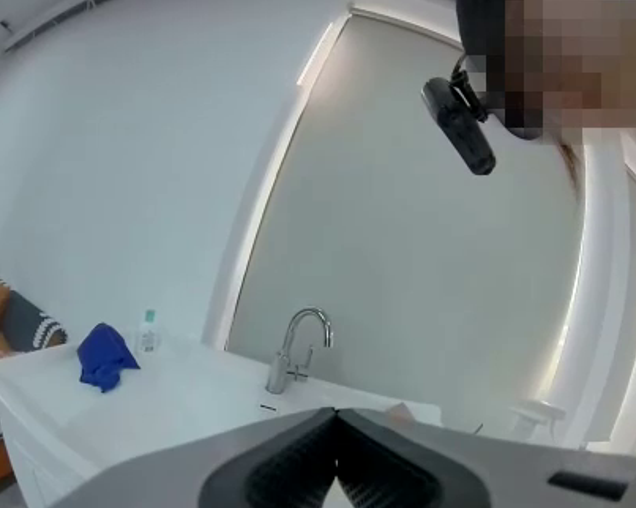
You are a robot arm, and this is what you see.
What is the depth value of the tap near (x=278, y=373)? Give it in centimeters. 57 centimeters
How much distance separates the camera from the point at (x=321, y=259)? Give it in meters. 0.87 meters
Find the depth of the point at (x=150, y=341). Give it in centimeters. 58 centimeters
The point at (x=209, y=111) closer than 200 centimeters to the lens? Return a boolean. true
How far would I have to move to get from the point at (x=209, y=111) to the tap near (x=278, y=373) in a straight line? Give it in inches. 36 inches
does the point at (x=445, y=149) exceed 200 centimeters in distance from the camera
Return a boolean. false
